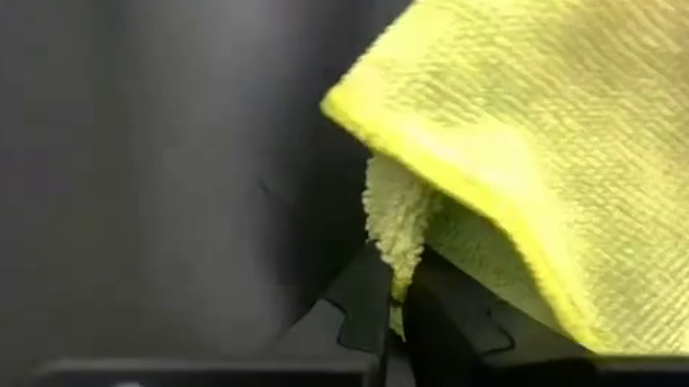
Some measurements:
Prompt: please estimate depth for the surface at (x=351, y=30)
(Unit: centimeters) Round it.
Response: 16 centimetres

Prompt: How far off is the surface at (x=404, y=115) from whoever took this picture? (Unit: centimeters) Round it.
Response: 9 centimetres

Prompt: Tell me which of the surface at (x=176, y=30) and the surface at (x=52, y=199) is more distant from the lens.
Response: the surface at (x=176, y=30)

